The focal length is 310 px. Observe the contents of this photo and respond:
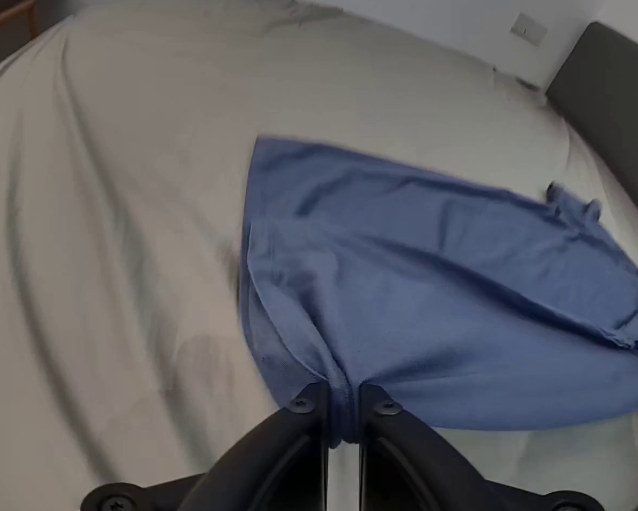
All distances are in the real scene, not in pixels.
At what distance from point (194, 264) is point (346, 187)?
0.166 metres

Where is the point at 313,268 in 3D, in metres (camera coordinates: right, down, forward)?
(-0.004, 0.010, 0.222)

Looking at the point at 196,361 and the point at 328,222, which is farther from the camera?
the point at 328,222

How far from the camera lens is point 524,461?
0.187 meters

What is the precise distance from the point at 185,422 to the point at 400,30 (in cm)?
129.8

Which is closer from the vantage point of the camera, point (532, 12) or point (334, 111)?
point (334, 111)

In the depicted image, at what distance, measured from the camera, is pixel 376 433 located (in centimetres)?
7.5

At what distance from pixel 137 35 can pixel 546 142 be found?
42.11 inches

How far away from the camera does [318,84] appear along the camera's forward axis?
18.76 inches

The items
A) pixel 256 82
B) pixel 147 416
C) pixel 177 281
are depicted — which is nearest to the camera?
pixel 147 416

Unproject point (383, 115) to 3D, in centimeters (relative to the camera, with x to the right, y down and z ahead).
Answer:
(10.2, -22.8, 45.7)

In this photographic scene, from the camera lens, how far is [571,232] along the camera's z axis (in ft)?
1.162

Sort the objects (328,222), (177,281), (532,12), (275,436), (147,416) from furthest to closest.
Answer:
(532,12) → (328,222) → (177,281) → (147,416) → (275,436)

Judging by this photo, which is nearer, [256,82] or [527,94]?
[256,82]

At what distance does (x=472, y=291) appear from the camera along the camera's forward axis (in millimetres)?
252

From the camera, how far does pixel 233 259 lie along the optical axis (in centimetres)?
25.5

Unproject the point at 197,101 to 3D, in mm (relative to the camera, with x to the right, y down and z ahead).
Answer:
(-175, -215, 378)

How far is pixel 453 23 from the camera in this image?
3.042ft

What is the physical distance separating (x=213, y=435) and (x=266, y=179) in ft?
0.783

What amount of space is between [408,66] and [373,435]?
826 mm

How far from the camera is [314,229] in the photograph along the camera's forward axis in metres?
0.257

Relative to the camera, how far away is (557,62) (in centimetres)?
95.1
